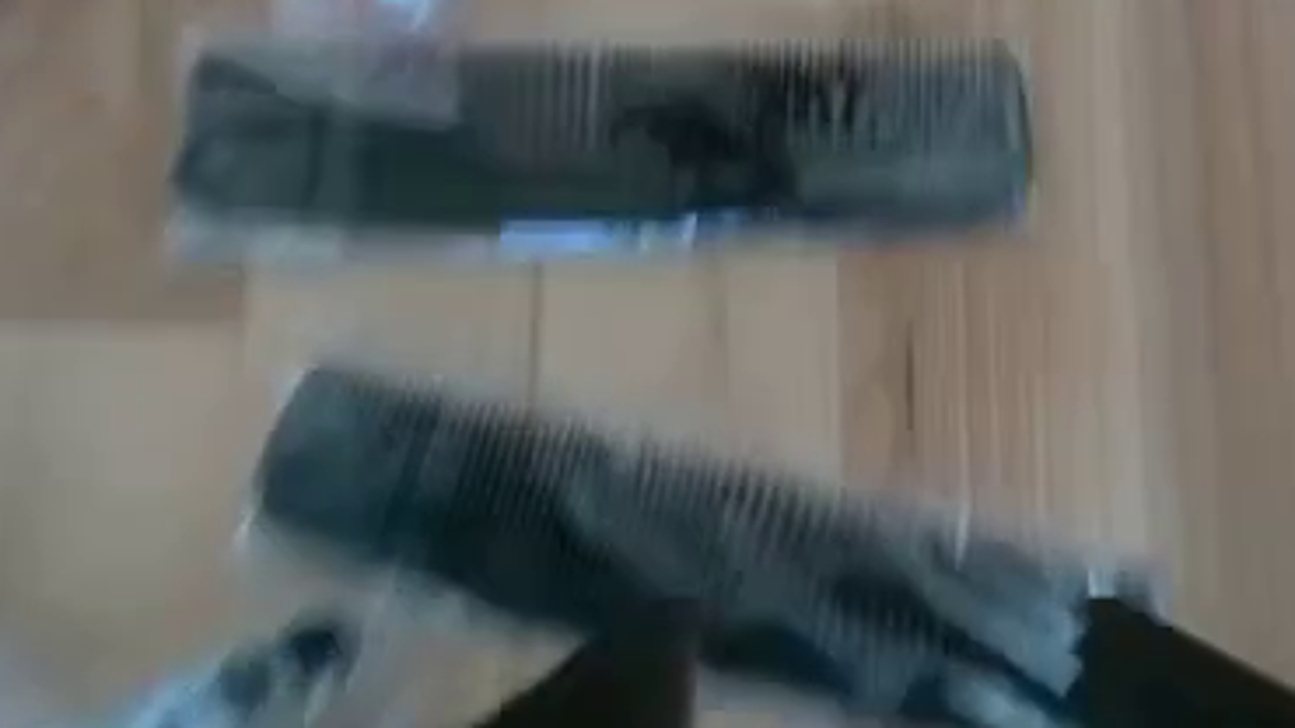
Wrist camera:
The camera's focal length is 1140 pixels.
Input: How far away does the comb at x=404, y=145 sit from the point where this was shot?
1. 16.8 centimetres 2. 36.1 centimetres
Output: 1
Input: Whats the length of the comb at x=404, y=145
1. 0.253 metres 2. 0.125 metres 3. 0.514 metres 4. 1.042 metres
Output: 2
